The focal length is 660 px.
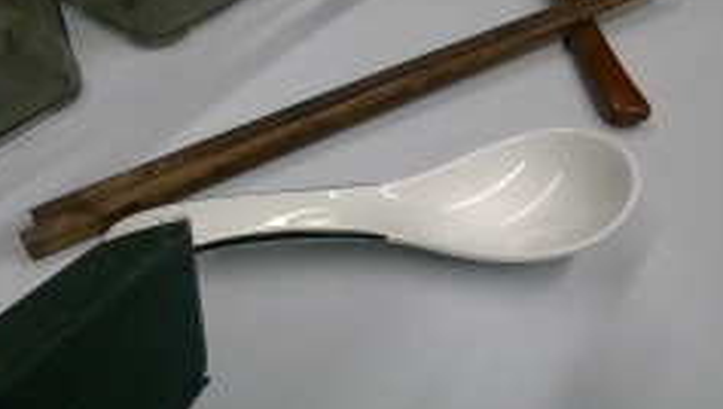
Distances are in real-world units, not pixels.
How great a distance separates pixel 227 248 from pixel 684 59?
184 millimetres

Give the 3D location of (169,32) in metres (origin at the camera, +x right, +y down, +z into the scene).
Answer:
(-0.062, -0.057, 0.228)

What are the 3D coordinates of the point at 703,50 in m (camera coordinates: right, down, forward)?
(0.135, -0.061, 0.245)

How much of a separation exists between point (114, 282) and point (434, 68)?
156 millimetres

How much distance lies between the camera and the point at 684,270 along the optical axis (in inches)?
6.91

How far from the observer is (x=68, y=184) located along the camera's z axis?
0.190 m

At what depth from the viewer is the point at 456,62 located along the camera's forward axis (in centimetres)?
21.6

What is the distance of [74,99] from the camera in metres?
0.212

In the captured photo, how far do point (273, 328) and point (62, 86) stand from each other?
100 mm

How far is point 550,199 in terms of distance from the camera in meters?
0.175

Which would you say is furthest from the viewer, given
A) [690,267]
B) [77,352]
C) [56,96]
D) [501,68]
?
[501,68]

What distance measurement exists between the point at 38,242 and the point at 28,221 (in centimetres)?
1.4

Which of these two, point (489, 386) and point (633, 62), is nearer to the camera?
point (489, 386)

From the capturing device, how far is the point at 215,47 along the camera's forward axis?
23.1 cm

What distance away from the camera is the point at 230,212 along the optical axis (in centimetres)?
16.7

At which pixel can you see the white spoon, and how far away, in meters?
(489,193), 0.177 meters

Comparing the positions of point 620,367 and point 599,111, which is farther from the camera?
point 599,111

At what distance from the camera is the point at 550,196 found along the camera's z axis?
0.175 meters
